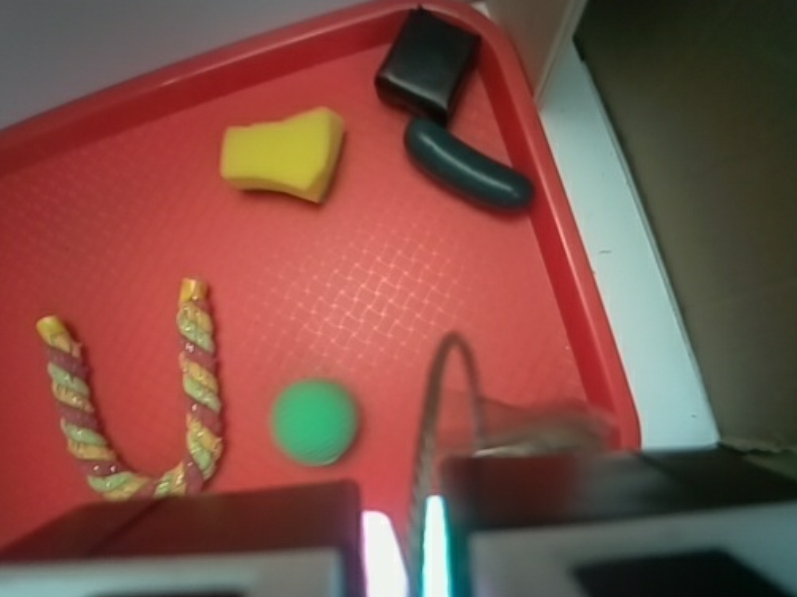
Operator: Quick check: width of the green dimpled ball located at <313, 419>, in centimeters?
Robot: 3.8 centimeters
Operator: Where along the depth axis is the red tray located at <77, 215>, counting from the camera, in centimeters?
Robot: 25.6 centimeters
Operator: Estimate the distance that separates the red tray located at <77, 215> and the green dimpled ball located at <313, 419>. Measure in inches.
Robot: 6.3 inches
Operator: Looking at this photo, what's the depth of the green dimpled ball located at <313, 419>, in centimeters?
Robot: 23.5 centimeters
